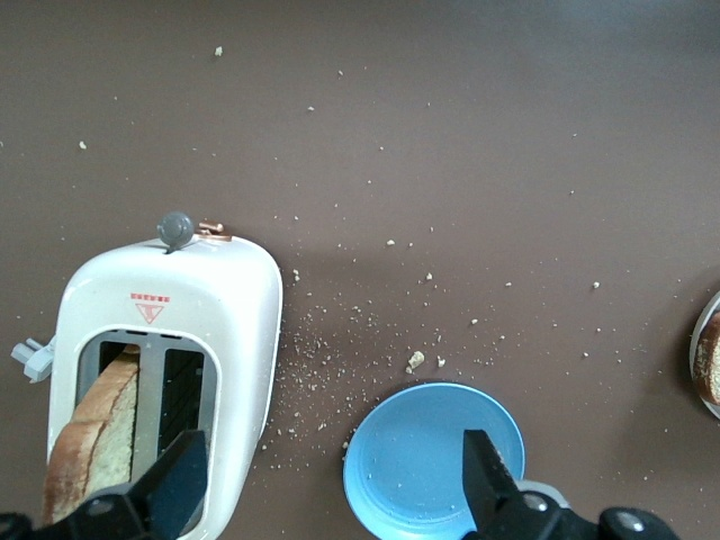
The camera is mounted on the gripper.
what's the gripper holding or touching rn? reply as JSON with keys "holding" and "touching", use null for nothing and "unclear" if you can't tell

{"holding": null, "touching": "unclear"}

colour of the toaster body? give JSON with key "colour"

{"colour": "white"}

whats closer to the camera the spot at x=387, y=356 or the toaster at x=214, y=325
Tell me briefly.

The toaster at x=214, y=325 is closer to the camera.

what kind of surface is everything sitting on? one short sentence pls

Everything is on a plain brown surface scattered with crumbs.

